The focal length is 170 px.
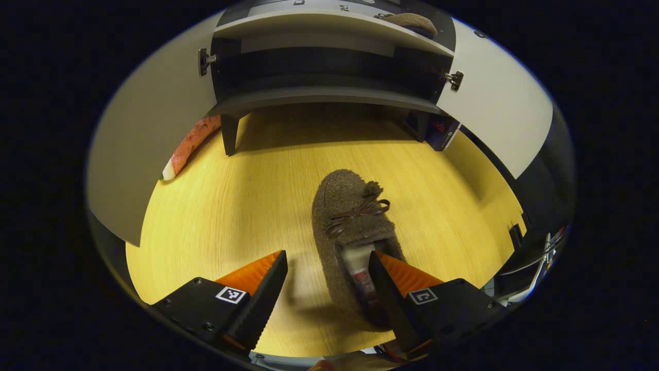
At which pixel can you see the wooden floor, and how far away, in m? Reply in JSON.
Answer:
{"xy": [231, 206], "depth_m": 0.231}

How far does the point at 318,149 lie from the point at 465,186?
1.220 ft

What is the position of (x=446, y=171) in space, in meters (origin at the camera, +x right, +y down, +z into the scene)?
(0.290, -0.044, 0.330)

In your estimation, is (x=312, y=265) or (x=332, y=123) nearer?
(x=312, y=265)

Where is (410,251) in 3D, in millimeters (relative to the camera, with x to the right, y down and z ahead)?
(122, 110, 210)

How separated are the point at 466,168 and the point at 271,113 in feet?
1.997

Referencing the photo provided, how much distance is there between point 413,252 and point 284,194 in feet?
0.747

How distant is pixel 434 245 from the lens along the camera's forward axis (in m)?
0.216

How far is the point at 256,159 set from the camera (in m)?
0.299

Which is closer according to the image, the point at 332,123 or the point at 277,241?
the point at 277,241

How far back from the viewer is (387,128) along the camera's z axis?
16.54 inches

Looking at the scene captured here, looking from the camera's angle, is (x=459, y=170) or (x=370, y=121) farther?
(x=370, y=121)

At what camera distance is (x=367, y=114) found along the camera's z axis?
46.2cm

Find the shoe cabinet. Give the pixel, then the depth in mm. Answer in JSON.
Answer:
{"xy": [329, 93], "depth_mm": 242}

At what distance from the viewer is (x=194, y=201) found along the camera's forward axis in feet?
0.738

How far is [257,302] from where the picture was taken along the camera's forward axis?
2.67 inches

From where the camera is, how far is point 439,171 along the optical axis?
32.8cm

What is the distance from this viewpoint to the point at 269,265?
0.117 meters

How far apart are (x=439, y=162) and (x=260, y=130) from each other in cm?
46.3
